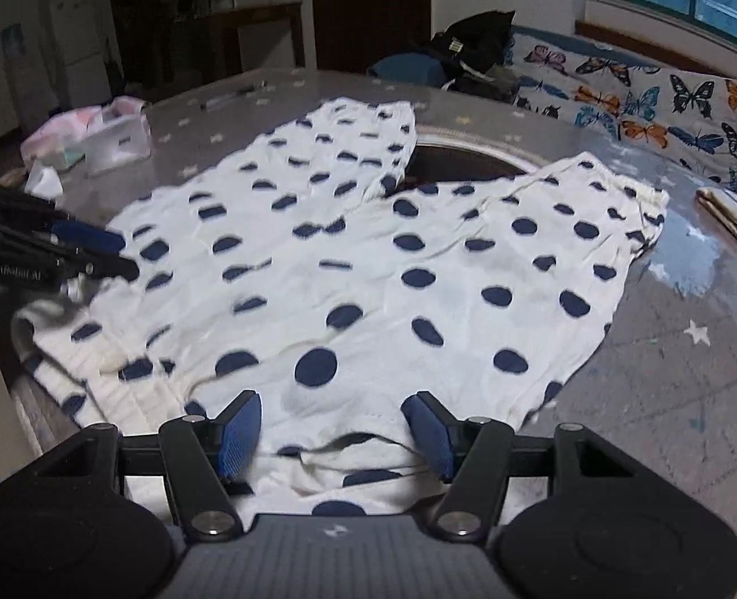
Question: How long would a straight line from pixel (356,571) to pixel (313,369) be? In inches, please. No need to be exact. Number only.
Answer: 6

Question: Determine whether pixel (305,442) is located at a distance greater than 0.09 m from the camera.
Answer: Yes

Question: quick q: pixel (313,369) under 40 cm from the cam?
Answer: Yes

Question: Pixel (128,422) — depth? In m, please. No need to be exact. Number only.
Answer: 0.17

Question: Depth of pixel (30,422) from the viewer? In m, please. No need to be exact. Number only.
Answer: 0.18

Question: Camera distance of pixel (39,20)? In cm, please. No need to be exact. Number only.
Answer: 262

